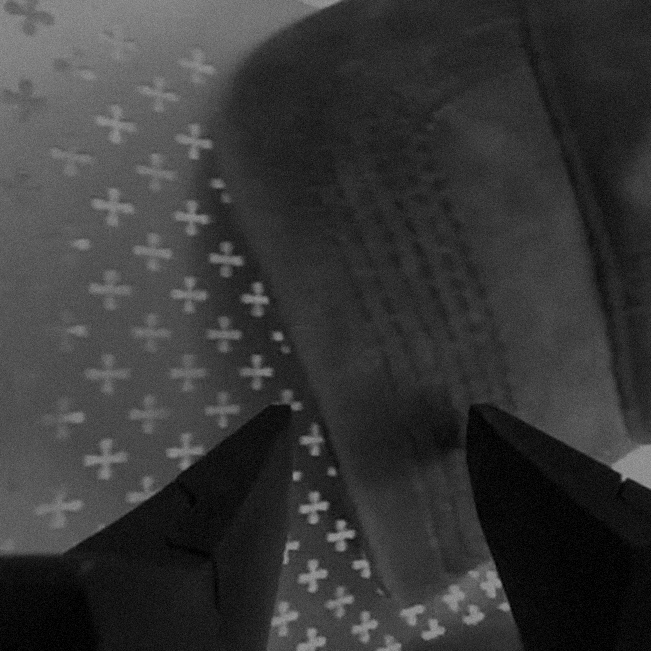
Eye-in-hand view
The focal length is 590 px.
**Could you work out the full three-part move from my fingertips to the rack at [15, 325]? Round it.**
6 cm to the left; 2 cm up; 0 cm back

